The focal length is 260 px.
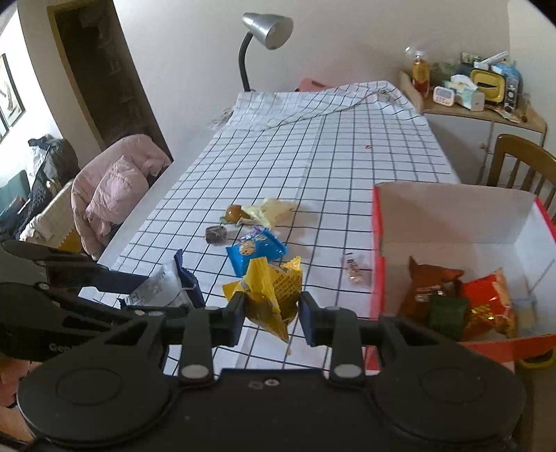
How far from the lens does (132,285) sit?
0.190 metres

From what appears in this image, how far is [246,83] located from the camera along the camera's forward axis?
912mm

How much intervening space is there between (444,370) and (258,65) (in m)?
1.235

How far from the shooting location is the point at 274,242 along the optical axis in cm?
40.5

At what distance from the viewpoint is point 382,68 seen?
850 mm

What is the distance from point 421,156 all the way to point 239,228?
456 millimetres

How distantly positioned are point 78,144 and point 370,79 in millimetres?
2167

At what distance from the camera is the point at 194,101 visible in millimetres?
1147

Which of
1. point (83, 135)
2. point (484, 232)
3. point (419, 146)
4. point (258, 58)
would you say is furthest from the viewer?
point (83, 135)

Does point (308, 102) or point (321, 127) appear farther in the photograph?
point (308, 102)

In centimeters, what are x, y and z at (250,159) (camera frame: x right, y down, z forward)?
(-6.0, -20.5, 66.3)

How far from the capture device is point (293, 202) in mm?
498

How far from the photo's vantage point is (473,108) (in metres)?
0.620

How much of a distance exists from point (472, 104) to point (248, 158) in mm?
805

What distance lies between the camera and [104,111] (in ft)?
7.949

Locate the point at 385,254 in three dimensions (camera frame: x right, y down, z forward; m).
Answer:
(0.170, 0.027, 0.365)

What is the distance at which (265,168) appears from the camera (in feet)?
2.015

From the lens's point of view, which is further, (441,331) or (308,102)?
(308,102)

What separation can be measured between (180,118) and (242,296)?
4.528ft

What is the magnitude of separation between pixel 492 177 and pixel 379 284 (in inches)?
32.47

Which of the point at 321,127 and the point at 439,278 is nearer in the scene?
the point at 439,278

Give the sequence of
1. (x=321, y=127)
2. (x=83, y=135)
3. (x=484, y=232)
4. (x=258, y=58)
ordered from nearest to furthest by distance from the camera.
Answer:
(x=484, y=232), (x=321, y=127), (x=258, y=58), (x=83, y=135)

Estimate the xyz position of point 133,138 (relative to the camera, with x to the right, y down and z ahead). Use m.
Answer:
(-0.690, -0.484, 1.079)
